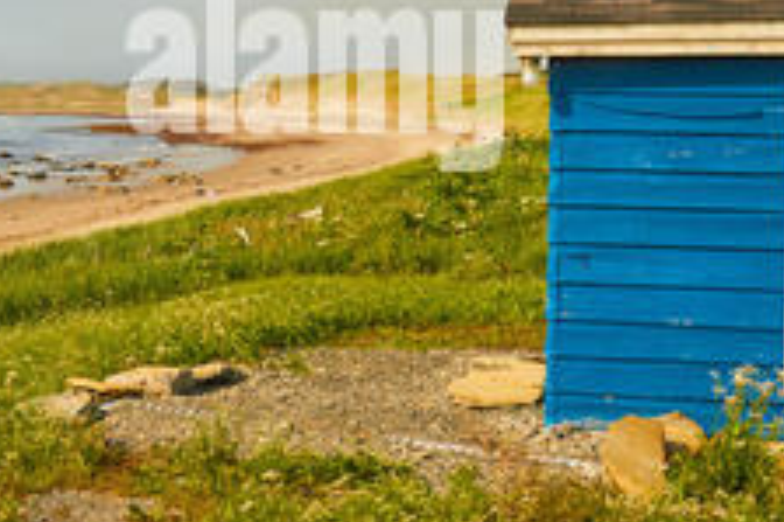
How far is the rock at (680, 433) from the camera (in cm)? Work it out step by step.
Edge pixels: (663, 434), (706, 434)
Physical size ≈ 28.5 cm
Apparent size = 706 - 663 = 43 px
Focal length ≈ 1090 px
Distance = focal length × physical size / apparent size = 1090 × 28.5 / 43 = 722.4 cm
